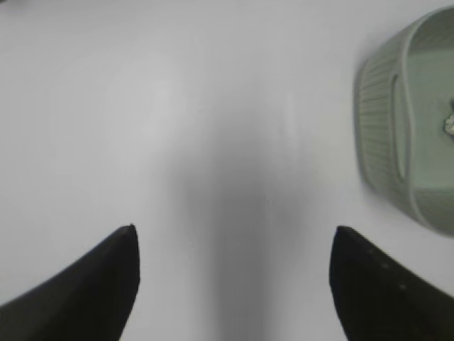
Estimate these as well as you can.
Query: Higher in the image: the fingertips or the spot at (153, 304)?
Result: The fingertips.
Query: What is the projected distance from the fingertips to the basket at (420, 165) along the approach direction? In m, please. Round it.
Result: 0.18 m.
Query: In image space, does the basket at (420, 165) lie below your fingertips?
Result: No.
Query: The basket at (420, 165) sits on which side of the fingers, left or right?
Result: Right.
